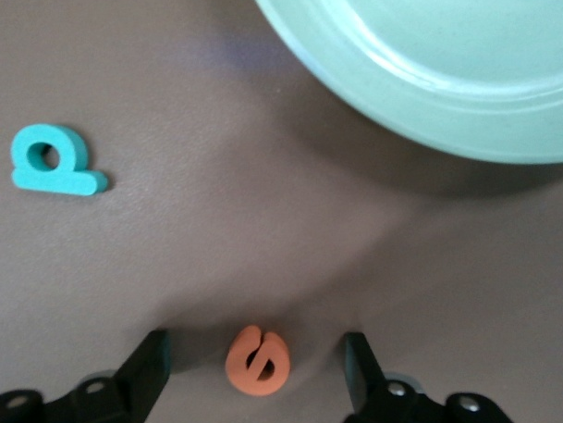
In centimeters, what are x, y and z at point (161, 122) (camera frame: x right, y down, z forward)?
(-4.6, -3.4, 13.6)

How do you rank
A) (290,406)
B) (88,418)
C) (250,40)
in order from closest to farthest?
(88,418)
(250,40)
(290,406)

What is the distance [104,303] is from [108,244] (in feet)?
0.082

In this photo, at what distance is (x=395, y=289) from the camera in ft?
0.468

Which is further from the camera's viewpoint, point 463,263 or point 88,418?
point 463,263

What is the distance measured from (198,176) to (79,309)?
0.075 m

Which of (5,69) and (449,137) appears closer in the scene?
(449,137)

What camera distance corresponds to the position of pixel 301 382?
0.149m

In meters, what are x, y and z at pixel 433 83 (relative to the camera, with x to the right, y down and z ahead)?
(0.054, -0.045, 0.127)

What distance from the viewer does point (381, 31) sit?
125mm

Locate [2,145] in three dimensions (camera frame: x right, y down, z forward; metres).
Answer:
(-0.109, -0.026, 0.139)

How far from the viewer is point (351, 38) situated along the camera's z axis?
12.2 centimetres

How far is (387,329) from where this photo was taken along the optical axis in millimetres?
145

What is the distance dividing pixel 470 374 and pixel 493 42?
13.0 centimetres

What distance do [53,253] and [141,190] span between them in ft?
0.150

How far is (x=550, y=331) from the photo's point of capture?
0.143m

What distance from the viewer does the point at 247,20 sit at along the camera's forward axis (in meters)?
0.130

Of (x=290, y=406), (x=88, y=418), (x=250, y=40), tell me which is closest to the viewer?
(x=88, y=418)

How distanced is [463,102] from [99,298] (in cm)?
15.9

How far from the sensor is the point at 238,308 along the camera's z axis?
14.5 centimetres

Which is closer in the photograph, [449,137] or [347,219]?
[449,137]

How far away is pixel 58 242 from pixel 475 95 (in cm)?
16.9

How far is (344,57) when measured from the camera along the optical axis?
117 mm
